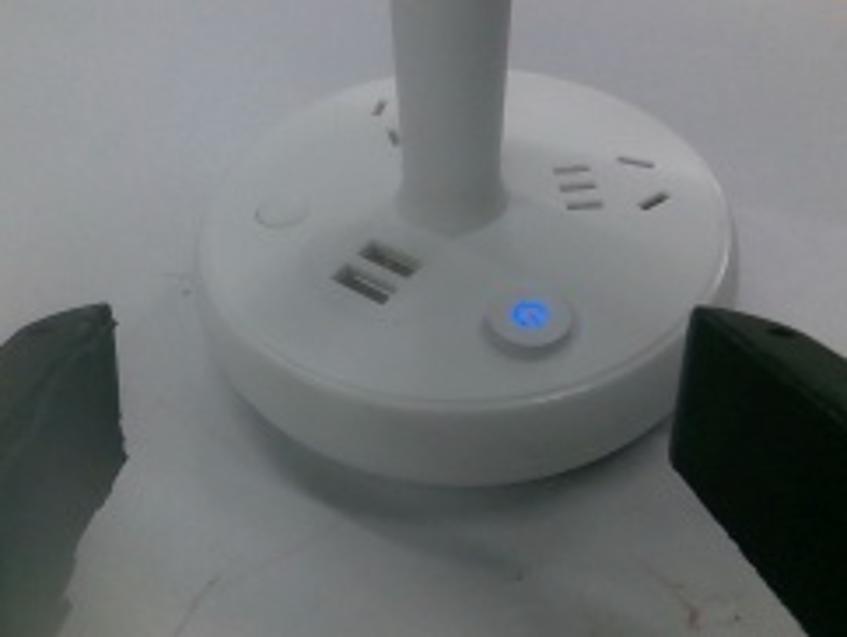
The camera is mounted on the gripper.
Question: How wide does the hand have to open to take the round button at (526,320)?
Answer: 0.015 m.

